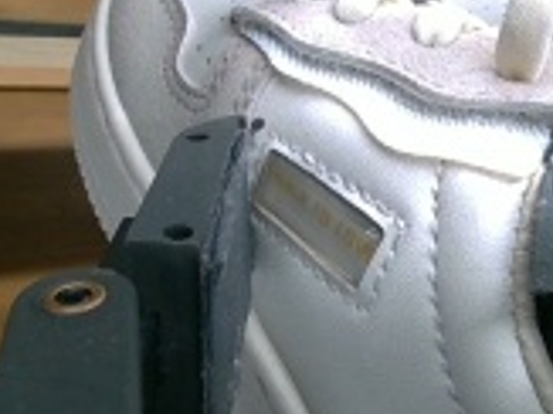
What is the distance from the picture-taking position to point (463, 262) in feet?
0.278

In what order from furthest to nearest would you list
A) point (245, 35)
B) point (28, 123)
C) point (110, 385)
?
1. point (28, 123)
2. point (245, 35)
3. point (110, 385)

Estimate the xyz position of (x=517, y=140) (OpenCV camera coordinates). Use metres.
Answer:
(0.030, -0.008, 0.089)

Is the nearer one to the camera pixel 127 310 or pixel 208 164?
pixel 127 310

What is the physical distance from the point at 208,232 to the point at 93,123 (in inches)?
2.39

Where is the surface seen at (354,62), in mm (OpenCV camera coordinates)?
(10, -19, 96)

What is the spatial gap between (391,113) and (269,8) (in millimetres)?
32

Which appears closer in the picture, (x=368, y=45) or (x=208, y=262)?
(x=208, y=262)

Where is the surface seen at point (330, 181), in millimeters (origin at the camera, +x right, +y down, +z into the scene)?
(7, -3, 92)

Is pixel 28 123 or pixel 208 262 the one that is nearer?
pixel 208 262

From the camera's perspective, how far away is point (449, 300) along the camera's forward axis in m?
0.084

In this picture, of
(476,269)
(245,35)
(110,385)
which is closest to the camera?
(110,385)

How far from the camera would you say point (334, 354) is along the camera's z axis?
3.58 inches

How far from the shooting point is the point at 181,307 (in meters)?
0.074

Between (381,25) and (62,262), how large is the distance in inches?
11.32

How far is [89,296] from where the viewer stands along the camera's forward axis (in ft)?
0.229

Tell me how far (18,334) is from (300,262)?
0.039 metres

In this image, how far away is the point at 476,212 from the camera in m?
0.086

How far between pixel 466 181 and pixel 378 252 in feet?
0.045

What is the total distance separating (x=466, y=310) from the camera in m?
0.083

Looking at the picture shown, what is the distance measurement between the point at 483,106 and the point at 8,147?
36.2 cm

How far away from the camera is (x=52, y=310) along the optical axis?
0.068 metres

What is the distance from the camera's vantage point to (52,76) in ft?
1.522
